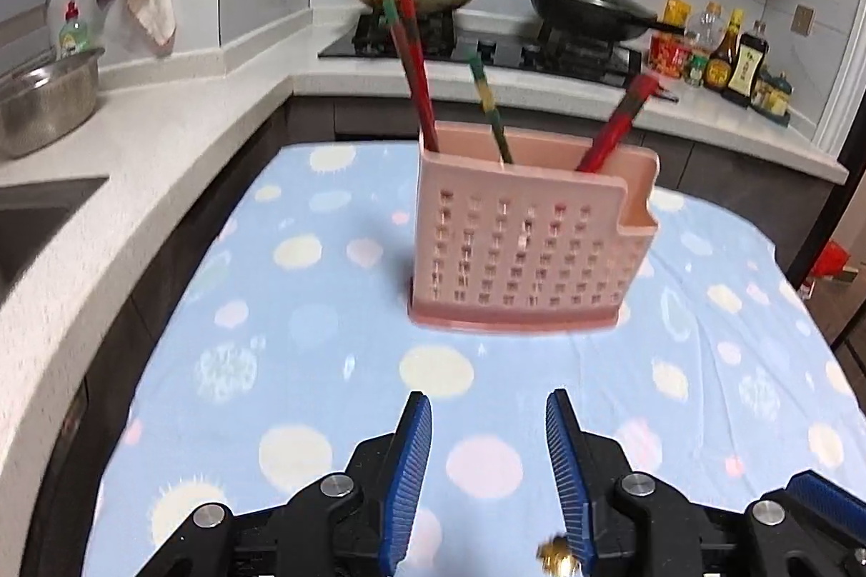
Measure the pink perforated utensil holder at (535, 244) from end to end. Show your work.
Actual span ≈ 15.9 cm
Endpoints: (529, 331), (542, 132)
Span in the image = √((542 - 529)² + (331 - 132)²) = 199 px
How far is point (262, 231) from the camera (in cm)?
40.1
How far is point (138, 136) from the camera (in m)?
0.425
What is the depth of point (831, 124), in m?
0.867
